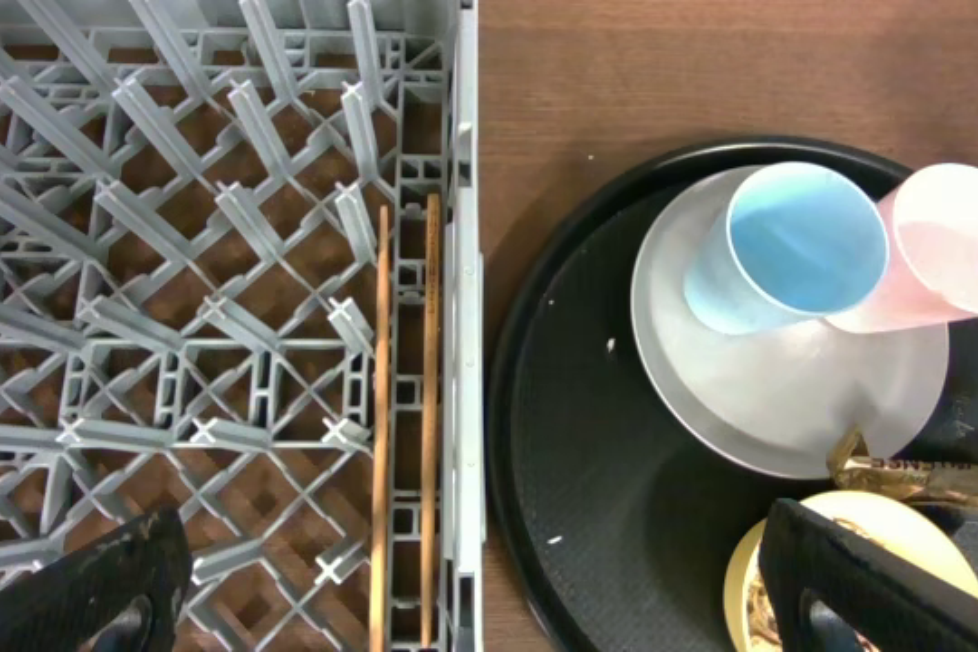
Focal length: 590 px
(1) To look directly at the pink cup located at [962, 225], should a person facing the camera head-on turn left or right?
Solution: Left
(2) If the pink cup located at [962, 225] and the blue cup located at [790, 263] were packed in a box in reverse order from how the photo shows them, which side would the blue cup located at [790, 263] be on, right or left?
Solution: Right
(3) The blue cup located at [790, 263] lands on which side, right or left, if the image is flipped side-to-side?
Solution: Left
